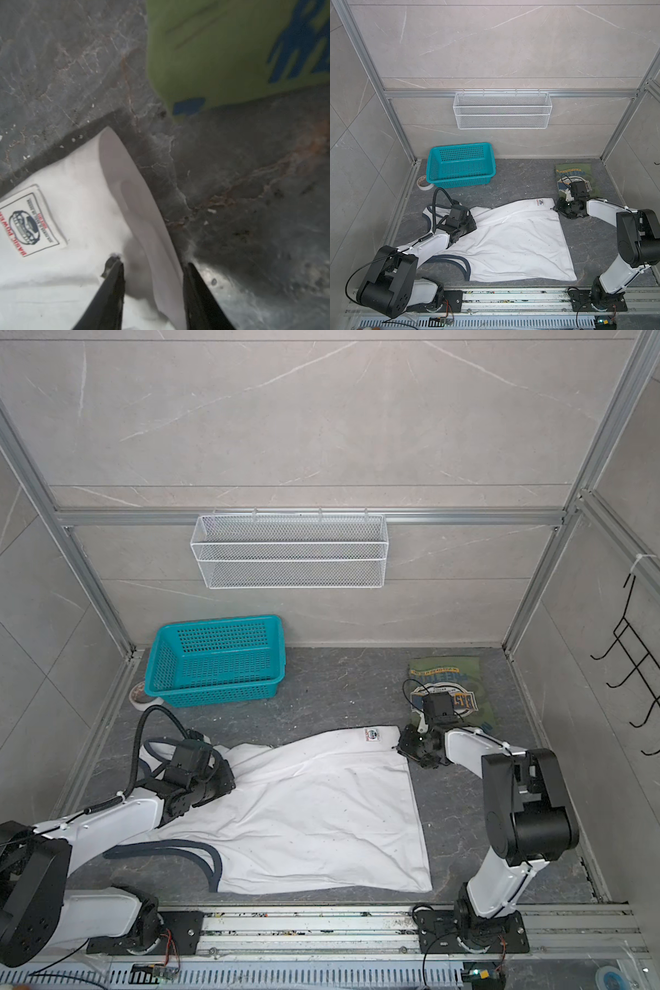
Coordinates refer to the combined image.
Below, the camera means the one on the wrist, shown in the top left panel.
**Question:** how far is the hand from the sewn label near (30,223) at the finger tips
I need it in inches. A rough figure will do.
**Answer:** 3

